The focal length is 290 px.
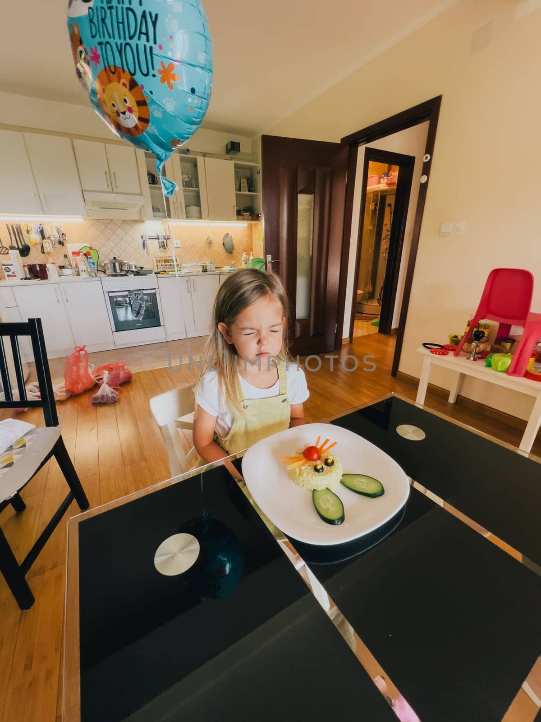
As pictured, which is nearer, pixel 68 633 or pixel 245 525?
pixel 68 633

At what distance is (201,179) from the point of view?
3.76 m

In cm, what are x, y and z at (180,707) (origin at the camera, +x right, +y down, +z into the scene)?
(-11, 41, 35)

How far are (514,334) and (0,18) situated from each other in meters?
3.91

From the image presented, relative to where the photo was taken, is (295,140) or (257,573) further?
(295,140)

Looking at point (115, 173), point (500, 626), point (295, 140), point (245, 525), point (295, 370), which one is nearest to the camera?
point (500, 626)

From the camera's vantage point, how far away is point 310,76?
8.64 feet

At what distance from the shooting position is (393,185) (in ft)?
13.7

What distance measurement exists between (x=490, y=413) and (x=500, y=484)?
1.67 metres

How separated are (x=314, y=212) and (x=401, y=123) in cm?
92

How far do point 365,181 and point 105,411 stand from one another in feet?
10.9

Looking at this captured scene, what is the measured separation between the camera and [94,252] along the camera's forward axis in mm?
3510

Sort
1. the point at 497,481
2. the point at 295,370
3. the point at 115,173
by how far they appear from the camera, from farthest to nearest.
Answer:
1. the point at 115,173
2. the point at 295,370
3. the point at 497,481

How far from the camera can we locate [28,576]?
1.08m

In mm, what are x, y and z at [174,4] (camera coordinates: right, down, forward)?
(-279, -1038, 854)

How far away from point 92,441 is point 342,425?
1.66 metres

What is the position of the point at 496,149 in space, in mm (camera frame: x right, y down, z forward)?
(1355, -1269, 1763)

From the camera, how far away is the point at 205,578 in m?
0.49

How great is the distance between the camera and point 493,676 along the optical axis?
1.20ft

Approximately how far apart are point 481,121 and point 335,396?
199 cm

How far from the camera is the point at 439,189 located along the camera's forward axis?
2.09m

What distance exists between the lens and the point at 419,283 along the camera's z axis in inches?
92.5

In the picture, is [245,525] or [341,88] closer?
[245,525]
